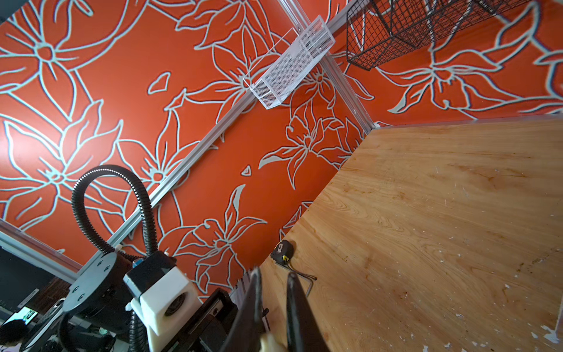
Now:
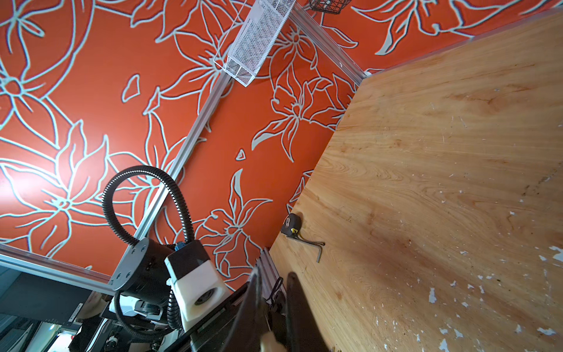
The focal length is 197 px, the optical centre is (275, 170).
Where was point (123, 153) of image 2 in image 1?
[134, 141]
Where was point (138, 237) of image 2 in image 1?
[124, 229]
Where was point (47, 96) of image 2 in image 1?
[76, 69]
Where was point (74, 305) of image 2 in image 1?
[29, 290]
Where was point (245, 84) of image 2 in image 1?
[267, 106]
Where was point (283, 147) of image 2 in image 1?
[288, 173]
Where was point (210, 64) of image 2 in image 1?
[238, 81]
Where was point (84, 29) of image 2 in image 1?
[132, 20]
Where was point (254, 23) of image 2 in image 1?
[290, 57]
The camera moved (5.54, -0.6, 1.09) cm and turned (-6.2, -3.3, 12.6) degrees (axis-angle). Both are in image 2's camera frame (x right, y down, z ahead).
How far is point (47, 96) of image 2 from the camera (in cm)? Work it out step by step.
In image 1: (76, 69)
Lens distortion: small, but non-square pixels can throw off triangulation
Estimated depth ≈ 52.9 cm
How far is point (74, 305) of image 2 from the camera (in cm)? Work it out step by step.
In image 1: (29, 290)
Lens distortion: small, but non-square pixels can throw off triangulation
Estimated depth ≈ 68.6 cm
